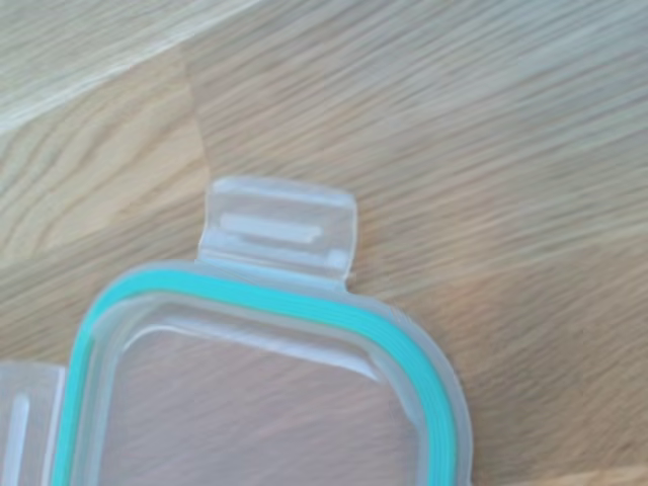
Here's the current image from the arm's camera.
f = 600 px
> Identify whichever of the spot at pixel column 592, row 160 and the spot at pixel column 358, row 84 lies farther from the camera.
spot at pixel column 358, row 84
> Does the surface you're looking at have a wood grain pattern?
Yes, the surface has a wood grain pattern.
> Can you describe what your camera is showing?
A clear plastic container lid with a teal seal and side flaps is lying on a wood-grain surface, partly out of view at the bottom.
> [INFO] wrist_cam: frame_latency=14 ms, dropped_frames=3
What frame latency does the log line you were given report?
The log line reports a frame latency of 14 ms.
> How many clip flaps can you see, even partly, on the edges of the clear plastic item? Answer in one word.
Two
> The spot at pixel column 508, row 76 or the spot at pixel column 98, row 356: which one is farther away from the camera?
spot at pixel column 98, row 356
